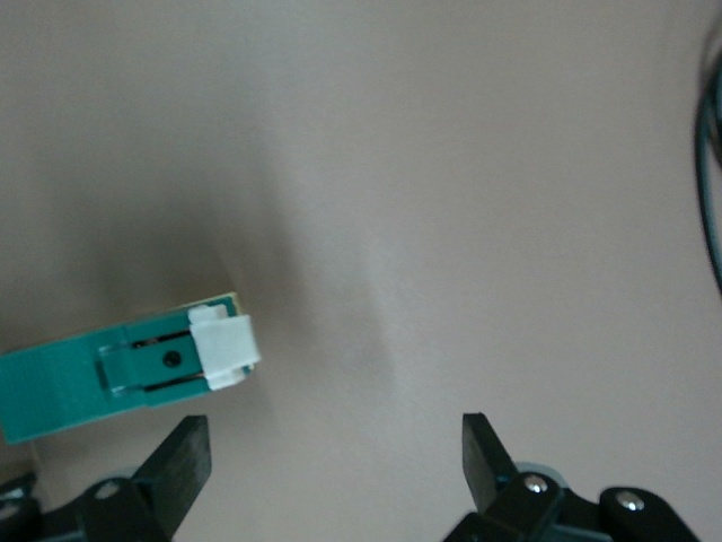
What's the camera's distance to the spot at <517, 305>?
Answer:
285 mm
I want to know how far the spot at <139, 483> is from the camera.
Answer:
112 mm
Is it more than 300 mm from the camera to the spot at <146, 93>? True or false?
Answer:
false
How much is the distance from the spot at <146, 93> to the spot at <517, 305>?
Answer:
259 mm
